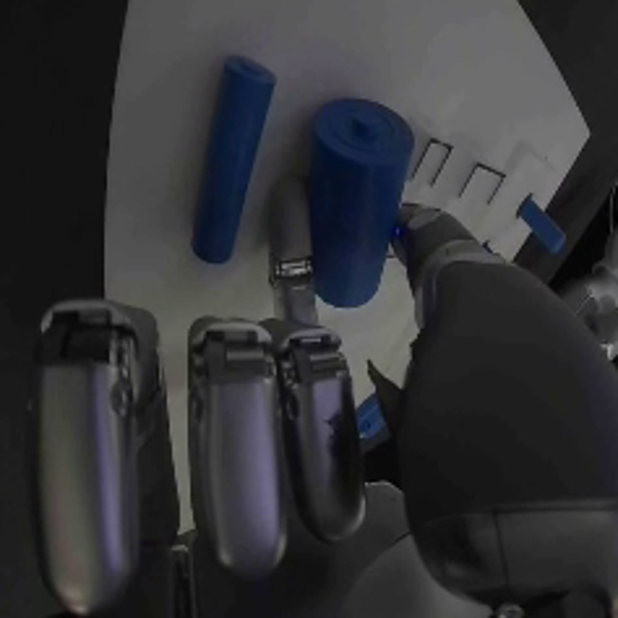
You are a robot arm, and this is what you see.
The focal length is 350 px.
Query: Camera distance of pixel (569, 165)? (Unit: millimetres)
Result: 271
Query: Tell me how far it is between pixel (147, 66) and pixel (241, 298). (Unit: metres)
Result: 0.087
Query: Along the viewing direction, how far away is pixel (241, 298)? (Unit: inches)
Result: 5.9
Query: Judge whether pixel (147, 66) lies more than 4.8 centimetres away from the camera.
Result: yes
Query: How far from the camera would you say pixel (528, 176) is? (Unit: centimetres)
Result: 22.0
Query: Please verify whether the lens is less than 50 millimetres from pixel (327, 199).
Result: no
